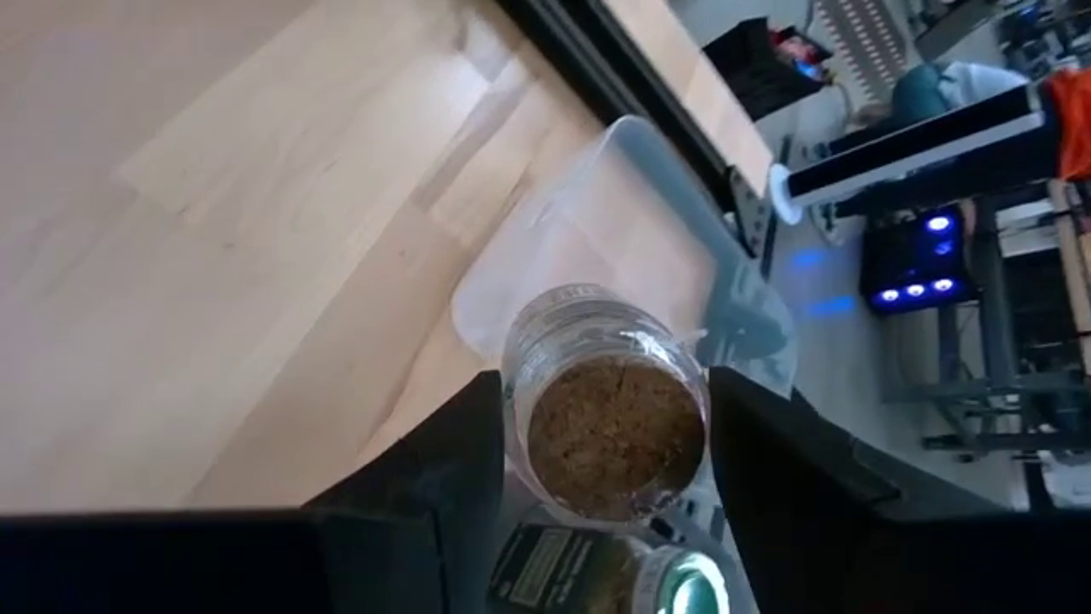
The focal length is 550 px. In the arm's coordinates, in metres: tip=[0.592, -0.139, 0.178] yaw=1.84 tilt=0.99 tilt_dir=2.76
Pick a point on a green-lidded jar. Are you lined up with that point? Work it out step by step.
Green-lidded jar: at (570, 570)
Going straight down, the gripper lands at: (596, 402)
Offset right in the picture ≈ 0.096 m, after correcting for the viewing angle (in raw pixels, the point is left of the landing spot)
Offset up in the picture ≈ -0.041 m
Picture right, in the arm's axes = (cos(yaw), sin(yaw)) = (cos(1.84), sin(1.84)) = (-0.266, 0.964)
Picture up, in the arm's axes = (-sin(yaw), cos(yaw)) = (-0.964, -0.266)
Move = offset right × picture right + offset up × picture up = 0.096 × (-0.266, 0.964) + (-0.041) × (-0.964, -0.266) = (0.014, 0.103) m
Target = tip + move = (0.592, -0.139) + (0.014, 0.103) = (0.606, -0.036) m
Length of the move = √(0.014² + 0.103²) = 0.104 m
Lined up (within 0.02 m)? 0.104 ≥ 0.02, so no
